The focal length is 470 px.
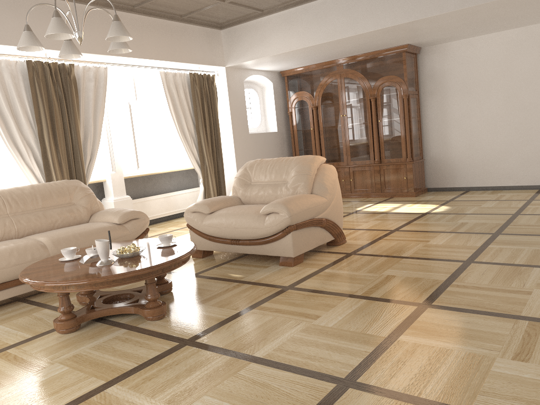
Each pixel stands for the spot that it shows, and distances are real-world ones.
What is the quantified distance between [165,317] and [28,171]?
2976mm

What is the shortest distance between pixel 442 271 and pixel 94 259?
2484mm

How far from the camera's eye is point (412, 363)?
213 cm

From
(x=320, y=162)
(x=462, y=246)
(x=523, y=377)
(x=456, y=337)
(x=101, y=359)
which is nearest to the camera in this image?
(x=523, y=377)

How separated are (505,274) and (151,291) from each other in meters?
2.40

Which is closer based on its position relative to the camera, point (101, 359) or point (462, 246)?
point (101, 359)

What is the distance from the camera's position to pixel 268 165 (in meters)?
4.79

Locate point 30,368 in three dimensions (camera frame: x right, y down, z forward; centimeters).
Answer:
(-128, 89, 249)

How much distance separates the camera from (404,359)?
2168 mm

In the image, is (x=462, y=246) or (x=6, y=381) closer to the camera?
(x=6, y=381)

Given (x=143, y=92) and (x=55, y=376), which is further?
(x=143, y=92)

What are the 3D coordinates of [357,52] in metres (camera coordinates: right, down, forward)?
(1.37, -2.33, 7.27)

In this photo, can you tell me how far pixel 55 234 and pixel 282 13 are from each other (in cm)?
435

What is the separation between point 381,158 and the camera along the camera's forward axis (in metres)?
7.60

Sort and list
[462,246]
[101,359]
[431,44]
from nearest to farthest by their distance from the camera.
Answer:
[101,359] → [462,246] → [431,44]

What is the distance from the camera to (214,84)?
7245 mm

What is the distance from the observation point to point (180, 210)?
7.58 metres

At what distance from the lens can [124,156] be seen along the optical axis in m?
6.60

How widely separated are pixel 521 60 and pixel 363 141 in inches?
98.0

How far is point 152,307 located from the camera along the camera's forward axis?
3011 millimetres

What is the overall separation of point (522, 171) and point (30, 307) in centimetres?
654

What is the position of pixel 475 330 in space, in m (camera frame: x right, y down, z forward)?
(1.05, 0.66, 2.39)

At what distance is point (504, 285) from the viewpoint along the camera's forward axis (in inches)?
118
